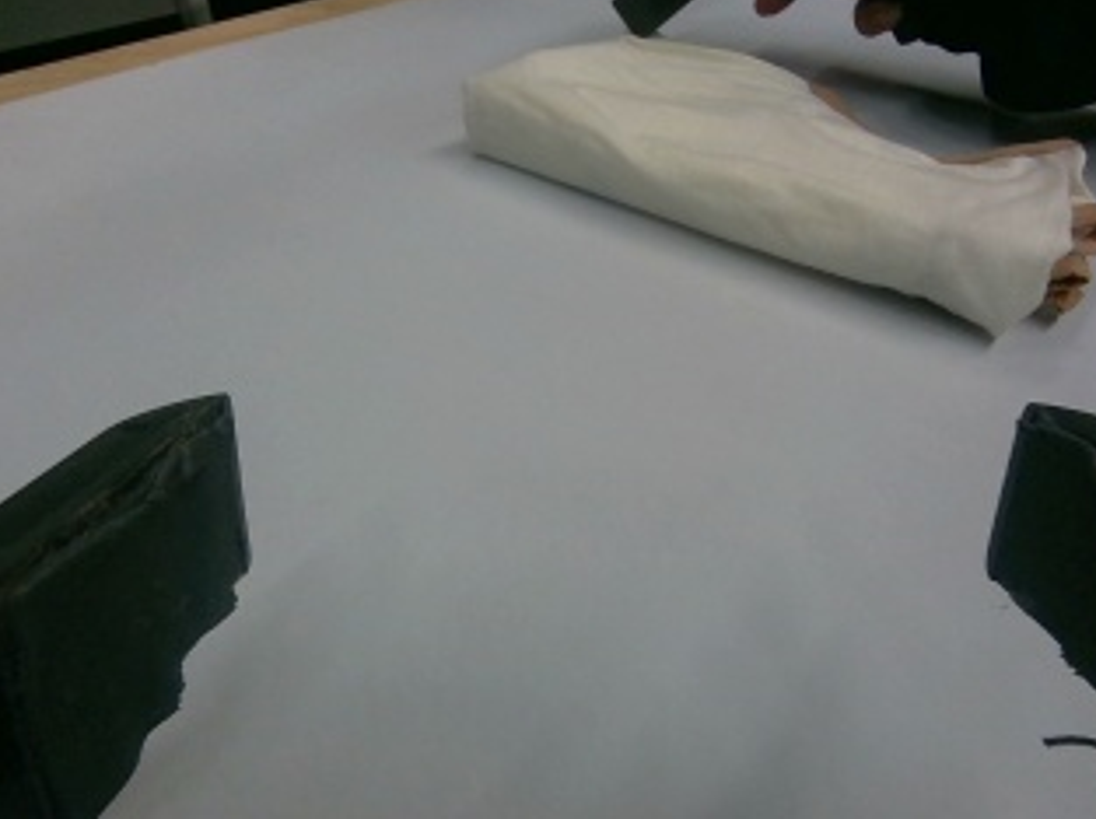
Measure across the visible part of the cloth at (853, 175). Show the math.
Real span ≈ 20.6 cm
Edges: (522, 59), (1087, 258)
Apparent span = sqrt((1087 - 522)^2 + (258 - 59)^2) = 599 px
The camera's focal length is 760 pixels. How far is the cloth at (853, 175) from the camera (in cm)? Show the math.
Distance from the camera = focal length * real span / apparent span = 760 * 20.6 / 599 = 26.1 cm
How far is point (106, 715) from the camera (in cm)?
6.5
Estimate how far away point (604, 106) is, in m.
0.280
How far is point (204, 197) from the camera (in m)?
0.277
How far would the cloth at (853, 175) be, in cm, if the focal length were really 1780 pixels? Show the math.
Distance from the camera = focal length * real span / apparent span = 1780 * 20.6 / 599 = 61.2 cm
